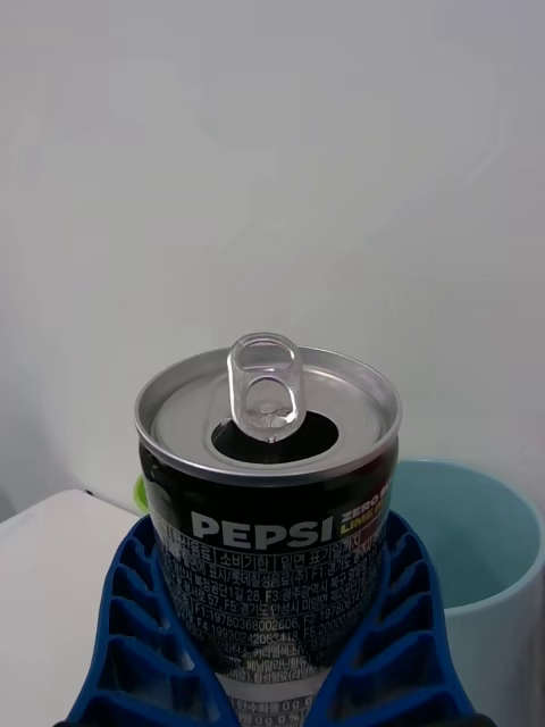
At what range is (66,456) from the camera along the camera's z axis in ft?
2.915

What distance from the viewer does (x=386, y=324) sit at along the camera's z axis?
0.373 meters

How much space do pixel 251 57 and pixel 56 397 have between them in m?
0.674

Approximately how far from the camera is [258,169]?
0.402 metres

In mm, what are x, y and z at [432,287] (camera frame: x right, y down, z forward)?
(125, -60, 340)

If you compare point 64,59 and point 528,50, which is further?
point 64,59

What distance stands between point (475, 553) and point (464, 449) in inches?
3.22

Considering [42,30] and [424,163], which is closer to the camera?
[424,163]

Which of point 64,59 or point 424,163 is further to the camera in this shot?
point 64,59

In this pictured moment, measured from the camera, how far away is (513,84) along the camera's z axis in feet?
0.890

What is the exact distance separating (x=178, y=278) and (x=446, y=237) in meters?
0.300

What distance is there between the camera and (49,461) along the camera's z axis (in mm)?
949

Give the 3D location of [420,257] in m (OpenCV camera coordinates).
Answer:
(0.116, -0.084, 0.339)

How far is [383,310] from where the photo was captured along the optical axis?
371mm

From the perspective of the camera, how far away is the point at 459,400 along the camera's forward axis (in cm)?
35.5

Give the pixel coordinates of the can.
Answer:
(270, 510)

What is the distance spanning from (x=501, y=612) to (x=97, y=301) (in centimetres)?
58.9

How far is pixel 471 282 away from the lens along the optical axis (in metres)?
0.322
